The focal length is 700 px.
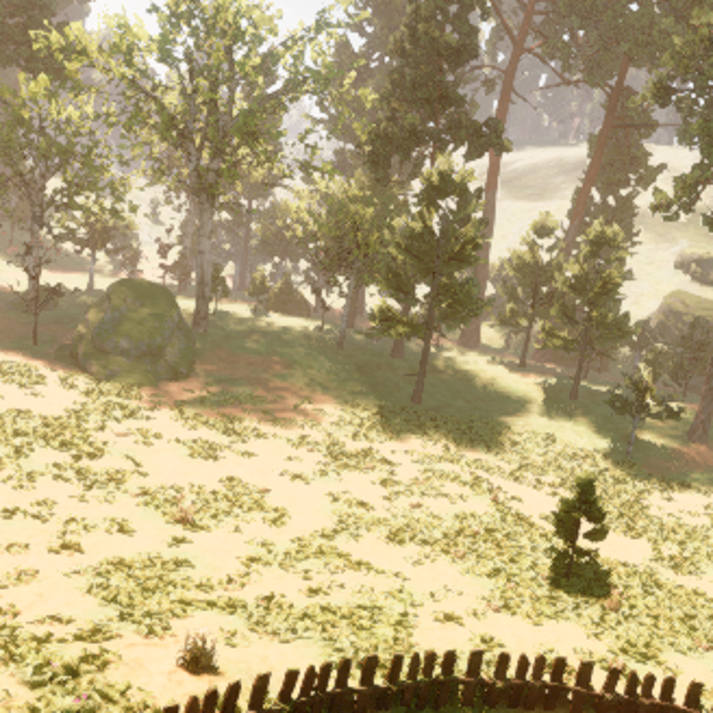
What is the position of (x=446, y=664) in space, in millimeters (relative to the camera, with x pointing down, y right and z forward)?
(6361, 1906, 13996)

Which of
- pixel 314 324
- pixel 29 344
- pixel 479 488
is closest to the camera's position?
pixel 479 488

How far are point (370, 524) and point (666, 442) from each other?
78.6 feet

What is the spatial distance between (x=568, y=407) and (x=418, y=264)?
13135mm

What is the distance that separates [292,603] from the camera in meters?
17.5

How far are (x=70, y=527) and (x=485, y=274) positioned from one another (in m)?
45.4

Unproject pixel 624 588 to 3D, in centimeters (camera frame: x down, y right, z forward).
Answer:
(747, 867, 2122)

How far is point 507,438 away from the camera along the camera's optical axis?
37304mm

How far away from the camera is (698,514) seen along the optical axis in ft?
97.2

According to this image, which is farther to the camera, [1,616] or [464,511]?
[464,511]

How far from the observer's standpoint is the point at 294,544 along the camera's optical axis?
70.8 ft

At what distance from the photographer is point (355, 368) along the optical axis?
144 ft

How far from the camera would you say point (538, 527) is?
2572 centimetres

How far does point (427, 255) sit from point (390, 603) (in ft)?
81.2

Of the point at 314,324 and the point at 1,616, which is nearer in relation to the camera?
the point at 1,616

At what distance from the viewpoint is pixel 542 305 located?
48.9m

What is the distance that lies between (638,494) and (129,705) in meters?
26.7

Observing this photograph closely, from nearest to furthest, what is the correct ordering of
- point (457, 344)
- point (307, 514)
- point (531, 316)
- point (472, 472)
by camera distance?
point (307, 514) < point (472, 472) < point (531, 316) < point (457, 344)

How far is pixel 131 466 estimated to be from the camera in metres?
26.0

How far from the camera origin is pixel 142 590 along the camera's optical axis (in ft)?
56.6

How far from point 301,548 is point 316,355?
24161mm

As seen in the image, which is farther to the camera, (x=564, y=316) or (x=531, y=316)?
(x=531, y=316)

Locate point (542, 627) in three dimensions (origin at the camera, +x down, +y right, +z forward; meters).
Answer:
(7.37, 5.09, 18.15)
